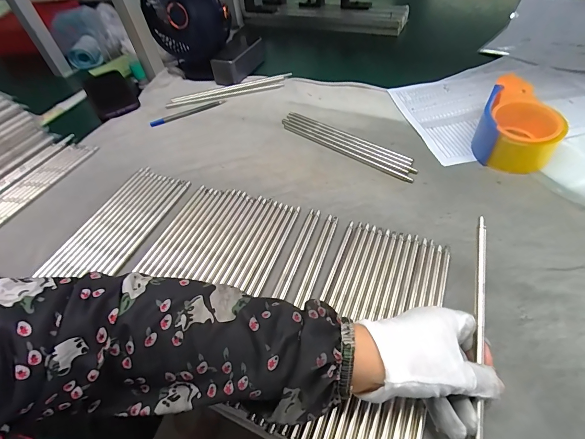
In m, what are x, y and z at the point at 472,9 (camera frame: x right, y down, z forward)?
(0.447, -0.519, 0.798)

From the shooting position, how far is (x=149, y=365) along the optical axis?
0.204 metres

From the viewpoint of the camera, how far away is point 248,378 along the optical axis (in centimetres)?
20.1

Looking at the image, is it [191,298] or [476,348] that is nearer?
[191,298]

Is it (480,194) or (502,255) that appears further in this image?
(480,194)

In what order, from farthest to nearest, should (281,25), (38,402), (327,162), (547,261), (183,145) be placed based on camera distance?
(281,25), (183,145), (327,162), (547,261), (38,402)

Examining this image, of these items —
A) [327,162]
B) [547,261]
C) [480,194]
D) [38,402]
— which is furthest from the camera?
[327,162]

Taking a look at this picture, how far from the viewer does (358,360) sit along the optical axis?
20.5 cm

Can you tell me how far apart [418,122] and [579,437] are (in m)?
0.420

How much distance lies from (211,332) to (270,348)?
0.039m

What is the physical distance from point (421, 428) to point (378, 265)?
0.147m

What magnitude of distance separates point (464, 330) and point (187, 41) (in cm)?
70.8

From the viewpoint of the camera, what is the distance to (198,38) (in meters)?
0.658

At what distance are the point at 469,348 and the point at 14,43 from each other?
1.229 m

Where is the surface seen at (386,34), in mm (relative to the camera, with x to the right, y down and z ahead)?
(222, -437, 764)

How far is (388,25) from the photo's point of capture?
757mm

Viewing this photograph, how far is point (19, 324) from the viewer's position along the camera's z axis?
180mm

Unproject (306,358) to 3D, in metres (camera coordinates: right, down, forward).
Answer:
(0.008, 0.085, 0.197)

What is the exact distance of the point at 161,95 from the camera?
650 millimetres

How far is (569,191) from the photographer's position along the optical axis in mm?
385

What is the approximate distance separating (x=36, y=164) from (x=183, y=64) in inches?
14.39

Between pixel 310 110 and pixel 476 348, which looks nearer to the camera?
pixel 476 348

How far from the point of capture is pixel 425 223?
0.375 meters
